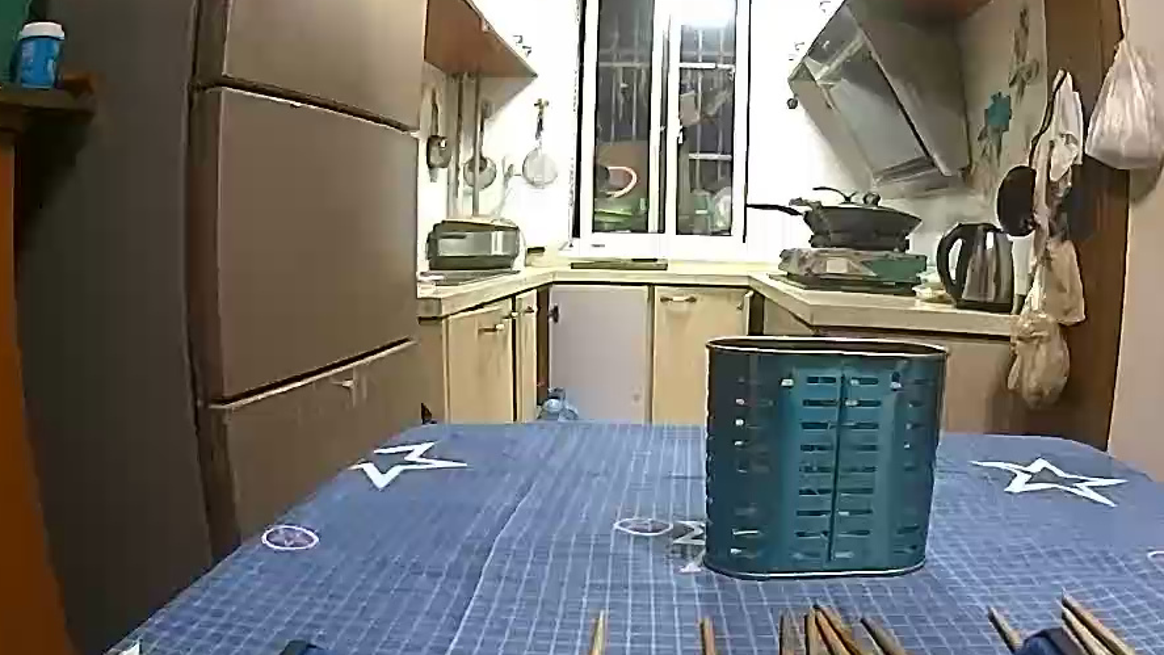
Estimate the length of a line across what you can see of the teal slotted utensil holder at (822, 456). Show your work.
Physical span ≈ 14.5 cm
Edge pixels: (705, 455), (936, 462)
Span in pixels = √((936 - 705)² + (462 - 455)²) = 231 px
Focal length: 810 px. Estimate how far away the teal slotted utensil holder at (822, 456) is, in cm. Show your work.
Distance = focal length × physical span / span in pixels = 810 × 14.5 / 231 = 50.8 cm
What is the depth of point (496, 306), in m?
2.147
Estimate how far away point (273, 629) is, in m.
0.390
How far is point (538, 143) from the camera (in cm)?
339.6
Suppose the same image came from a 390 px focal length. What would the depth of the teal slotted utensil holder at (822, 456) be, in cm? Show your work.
Distance = focal length × physical span / span in pixels = 390 × 14.5 / 231 = 24.5 cm
